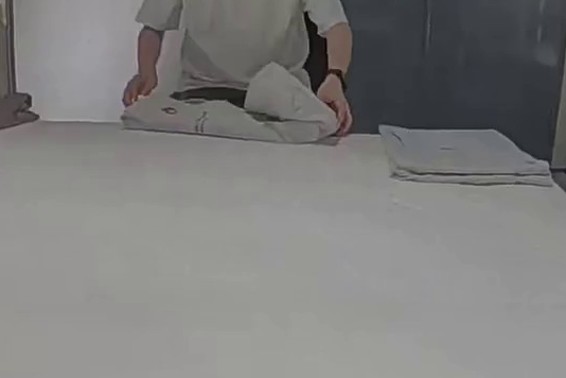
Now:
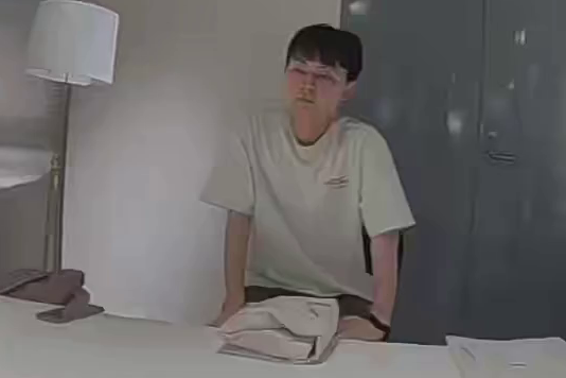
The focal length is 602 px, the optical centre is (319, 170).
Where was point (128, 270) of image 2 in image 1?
[81, 97]
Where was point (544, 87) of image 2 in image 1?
out of view
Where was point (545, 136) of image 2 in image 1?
out of view
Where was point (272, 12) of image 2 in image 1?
out of view
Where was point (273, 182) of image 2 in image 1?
out of view
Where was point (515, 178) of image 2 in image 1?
out of view
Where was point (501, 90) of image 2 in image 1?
out of view
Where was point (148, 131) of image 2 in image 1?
out of view
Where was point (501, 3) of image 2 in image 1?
out of view
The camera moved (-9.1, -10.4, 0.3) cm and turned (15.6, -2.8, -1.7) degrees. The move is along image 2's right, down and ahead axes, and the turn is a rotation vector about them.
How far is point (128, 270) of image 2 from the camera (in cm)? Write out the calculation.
Match in image 1: (81, 97)
Lens distortion: too large to triangulate
Estimated depth ≈ 285.0 cm
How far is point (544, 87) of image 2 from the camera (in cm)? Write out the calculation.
Match in image 1: out of view, so can't triangulate
Estimated depth ≈ 281.3 cm
